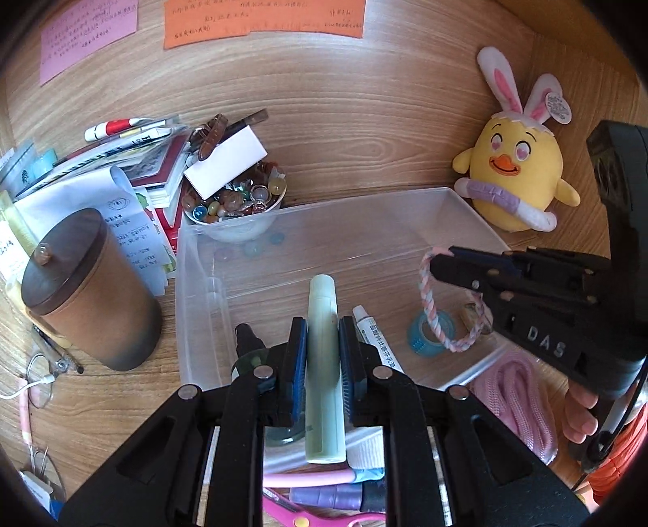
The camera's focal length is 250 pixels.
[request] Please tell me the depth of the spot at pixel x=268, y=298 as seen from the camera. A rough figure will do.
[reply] About 22 centimetres
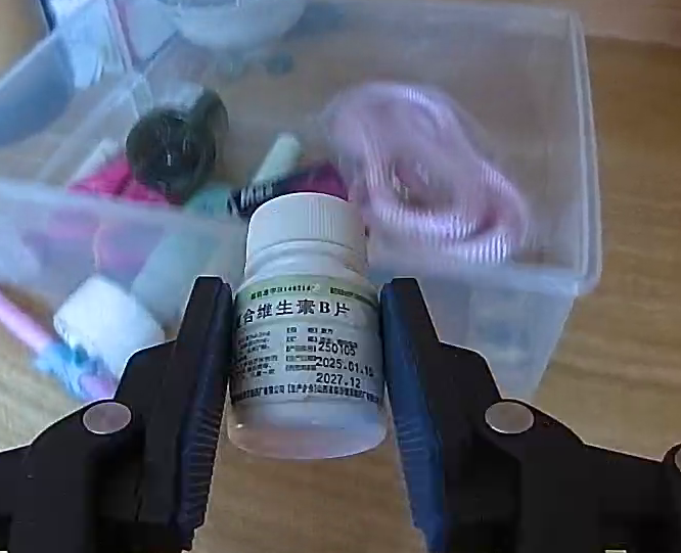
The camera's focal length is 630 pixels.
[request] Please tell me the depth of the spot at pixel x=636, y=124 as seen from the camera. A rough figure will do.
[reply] About 31 centimetres
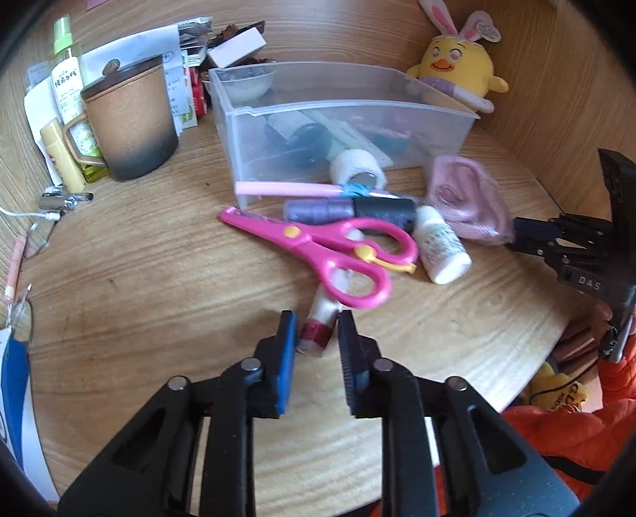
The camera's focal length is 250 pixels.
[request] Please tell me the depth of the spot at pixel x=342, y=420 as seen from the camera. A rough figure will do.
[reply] About 10 centimetres
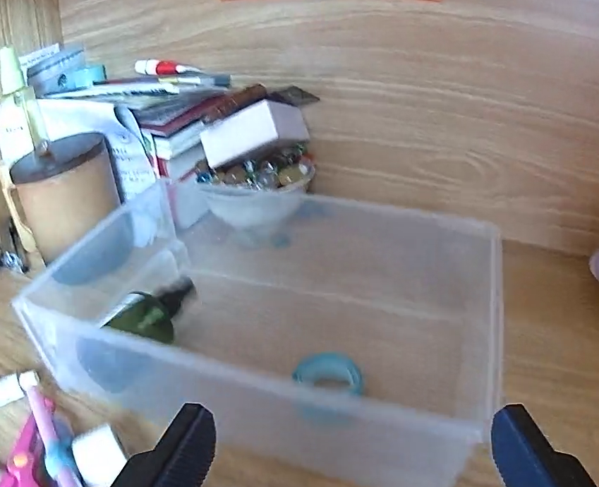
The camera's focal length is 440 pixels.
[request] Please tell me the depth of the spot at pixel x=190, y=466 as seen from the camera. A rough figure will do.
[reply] About 9 centimetres
